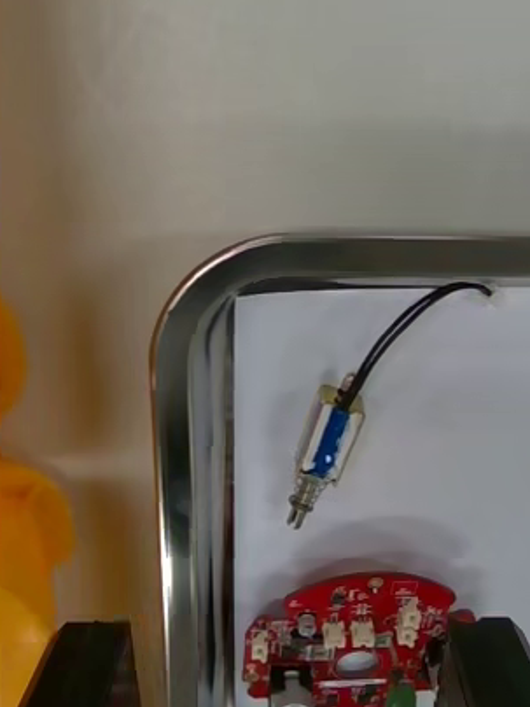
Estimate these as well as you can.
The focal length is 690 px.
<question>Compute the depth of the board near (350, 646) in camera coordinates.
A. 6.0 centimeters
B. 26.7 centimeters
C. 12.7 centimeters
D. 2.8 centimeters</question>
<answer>B.</answer>
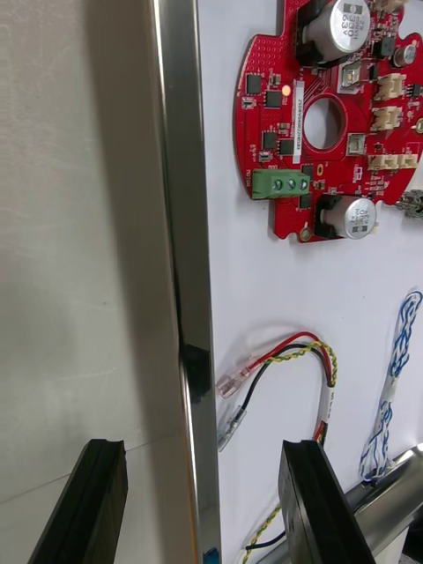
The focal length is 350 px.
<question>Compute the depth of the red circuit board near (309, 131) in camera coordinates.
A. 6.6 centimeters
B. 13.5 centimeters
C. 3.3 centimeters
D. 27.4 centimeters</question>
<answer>B.</answer>
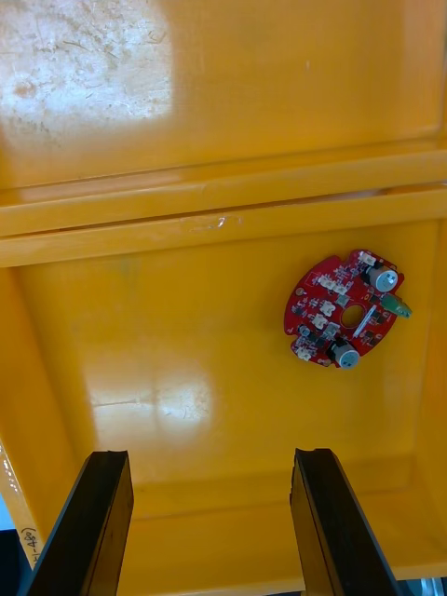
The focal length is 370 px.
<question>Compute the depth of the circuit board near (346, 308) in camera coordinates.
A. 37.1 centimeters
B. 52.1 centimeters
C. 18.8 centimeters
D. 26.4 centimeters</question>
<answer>D.</answer>
